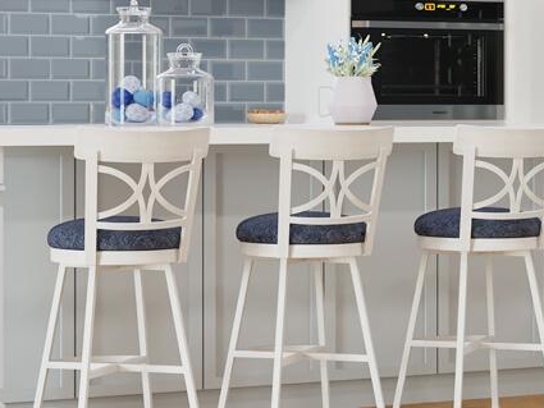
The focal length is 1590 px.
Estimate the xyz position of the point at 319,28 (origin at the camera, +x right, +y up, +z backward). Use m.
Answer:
(0.20, 0.74, -6.75)

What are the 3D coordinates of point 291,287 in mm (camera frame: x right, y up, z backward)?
(60, -262, -5002)

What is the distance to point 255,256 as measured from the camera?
4.41m

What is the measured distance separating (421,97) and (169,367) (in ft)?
9.23

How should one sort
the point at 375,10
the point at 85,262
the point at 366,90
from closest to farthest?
the point at 85,262 → the point at 366,90 → the point at 375,10

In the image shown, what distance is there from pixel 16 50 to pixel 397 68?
159cm

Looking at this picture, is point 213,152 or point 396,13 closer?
point 213,152

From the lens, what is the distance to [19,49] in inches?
261

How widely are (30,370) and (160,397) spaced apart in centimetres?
42

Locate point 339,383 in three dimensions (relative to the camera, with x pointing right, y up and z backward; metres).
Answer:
(0.22, -0.58, -5.10)

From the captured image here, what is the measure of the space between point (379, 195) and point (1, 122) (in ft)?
8.67

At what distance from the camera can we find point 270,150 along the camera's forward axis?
14.2 ft

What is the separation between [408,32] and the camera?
6.75 meters

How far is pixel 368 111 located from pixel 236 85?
2122 millimetres

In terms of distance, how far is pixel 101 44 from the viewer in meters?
6.77

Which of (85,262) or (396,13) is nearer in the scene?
(85,262)

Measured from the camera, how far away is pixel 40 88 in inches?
263

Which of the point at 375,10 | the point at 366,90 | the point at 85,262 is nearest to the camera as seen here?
the point at 85,262

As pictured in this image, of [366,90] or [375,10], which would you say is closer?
[366,90]

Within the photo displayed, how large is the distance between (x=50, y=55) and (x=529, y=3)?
6.81ft

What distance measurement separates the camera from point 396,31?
6.72 meters

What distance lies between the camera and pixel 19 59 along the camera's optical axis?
6.63 meters

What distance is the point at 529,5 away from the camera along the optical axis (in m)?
6.91
